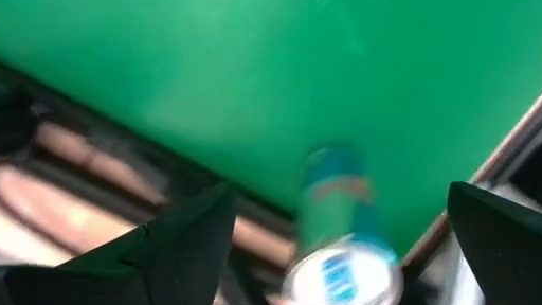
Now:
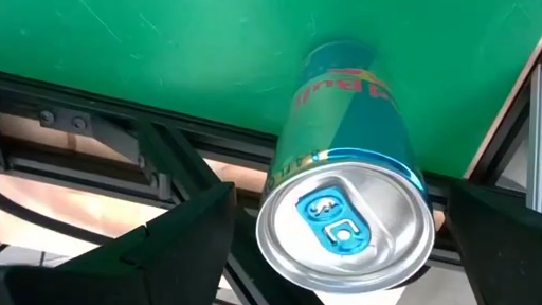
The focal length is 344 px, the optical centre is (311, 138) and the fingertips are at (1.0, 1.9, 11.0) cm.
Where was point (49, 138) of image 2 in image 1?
[69, 153]
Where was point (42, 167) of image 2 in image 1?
[54, 175]
